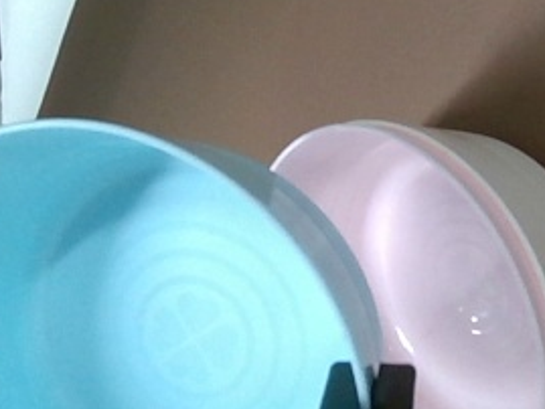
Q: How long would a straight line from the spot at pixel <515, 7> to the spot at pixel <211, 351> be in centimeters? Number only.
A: 13.4
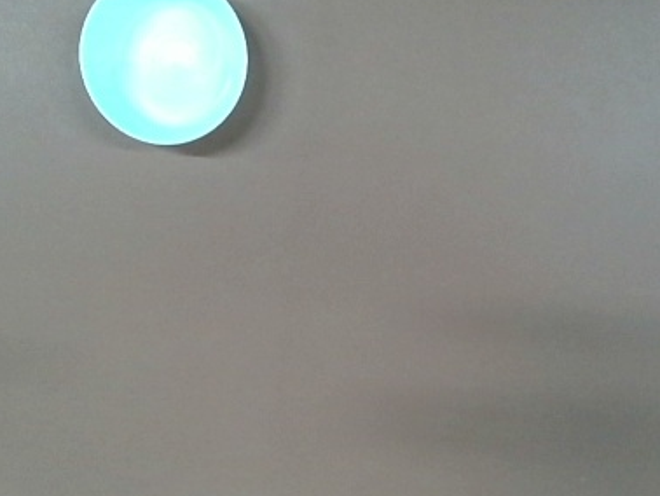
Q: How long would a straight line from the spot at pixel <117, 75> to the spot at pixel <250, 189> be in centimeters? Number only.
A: 13.1
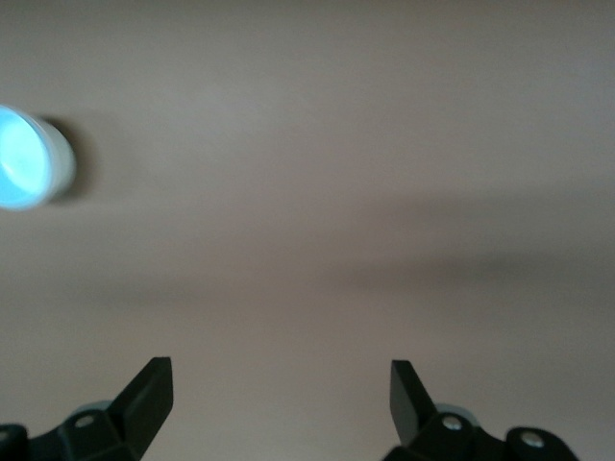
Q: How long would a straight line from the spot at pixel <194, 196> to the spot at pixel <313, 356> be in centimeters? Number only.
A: 27.7
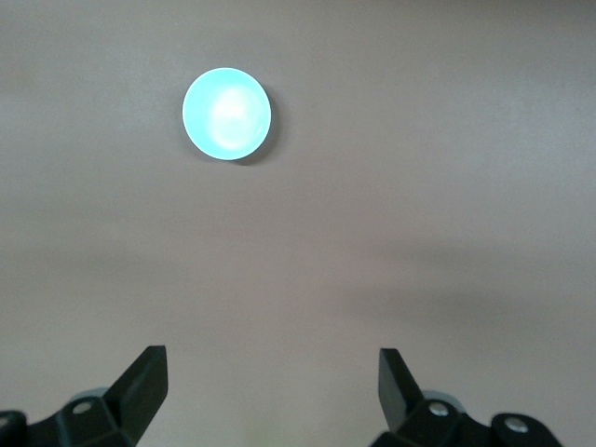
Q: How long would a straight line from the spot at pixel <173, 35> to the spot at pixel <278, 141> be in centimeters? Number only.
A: 21.1
